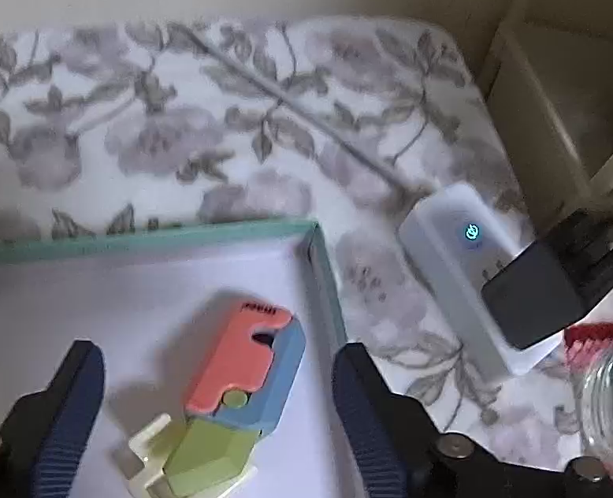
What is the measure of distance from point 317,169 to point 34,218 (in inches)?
7.24

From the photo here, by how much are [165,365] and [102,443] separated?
0.053m

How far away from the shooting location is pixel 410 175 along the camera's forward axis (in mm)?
325

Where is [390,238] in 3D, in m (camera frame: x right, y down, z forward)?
(0.052, -0.006, 0.299)

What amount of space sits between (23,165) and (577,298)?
12.95 inches

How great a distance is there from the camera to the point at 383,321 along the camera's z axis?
0.273m

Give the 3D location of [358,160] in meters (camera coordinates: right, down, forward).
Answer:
(0.036, -0.059, 0.322)

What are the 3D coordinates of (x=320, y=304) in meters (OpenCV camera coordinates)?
(0.008, 0.030, 0.266)

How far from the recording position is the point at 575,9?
0.423 metres

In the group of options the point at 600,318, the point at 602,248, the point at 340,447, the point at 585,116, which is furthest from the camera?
the point at 585,116

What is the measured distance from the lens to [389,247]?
0.970 ft

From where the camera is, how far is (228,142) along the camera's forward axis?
311 mm

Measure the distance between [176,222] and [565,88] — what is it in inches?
18.41

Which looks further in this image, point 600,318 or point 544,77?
point 544,77

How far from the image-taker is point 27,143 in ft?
0.944

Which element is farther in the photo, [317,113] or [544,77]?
[544,77]

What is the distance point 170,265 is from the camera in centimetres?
26.3

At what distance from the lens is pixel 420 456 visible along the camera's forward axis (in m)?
0.080

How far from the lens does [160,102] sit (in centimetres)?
32.0

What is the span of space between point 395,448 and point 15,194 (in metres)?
0.284

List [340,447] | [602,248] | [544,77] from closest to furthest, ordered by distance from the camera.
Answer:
[602,248]
[340,447]
[544,77]

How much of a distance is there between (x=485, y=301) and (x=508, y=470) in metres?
0.186

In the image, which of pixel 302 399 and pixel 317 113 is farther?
pixel 317 113
